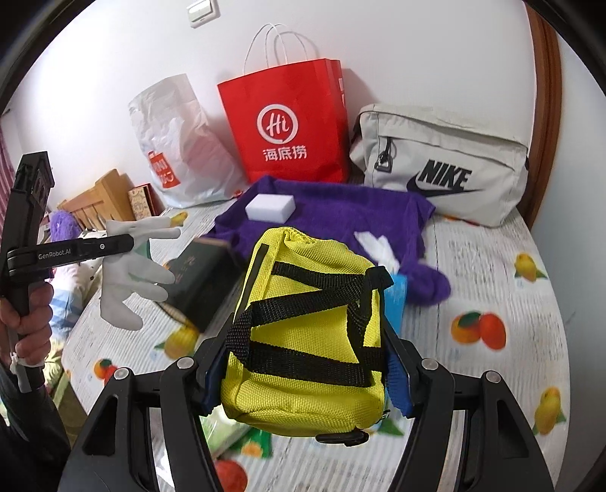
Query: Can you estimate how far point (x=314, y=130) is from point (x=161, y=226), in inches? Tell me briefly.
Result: Straight-line distance, point (x=161, y=226) to point (x=314, y=130): 12.5 in.
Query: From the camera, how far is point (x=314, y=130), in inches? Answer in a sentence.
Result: The distance from the camera to point (x=314, y=130) comes out to 15.4 in.
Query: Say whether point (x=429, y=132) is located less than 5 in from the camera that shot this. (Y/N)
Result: N
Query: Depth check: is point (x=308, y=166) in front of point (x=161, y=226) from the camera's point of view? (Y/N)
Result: N
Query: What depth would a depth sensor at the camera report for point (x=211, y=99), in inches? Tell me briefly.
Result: Looking through the camera, point (x=211, y=99) is about 18.9 in away.
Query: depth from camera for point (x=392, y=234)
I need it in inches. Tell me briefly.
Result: Looking through the camera, point (x=392, y=234) is about 13.8 in away.
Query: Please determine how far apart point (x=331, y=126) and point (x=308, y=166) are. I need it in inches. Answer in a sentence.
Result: The direct distance between point (x=331, y=126) and point (x=308, y=166) works out to 3.9 in.
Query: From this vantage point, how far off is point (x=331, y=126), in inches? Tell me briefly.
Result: Point (x=331, y=126) lies at roughly 15.0 in from the camera.
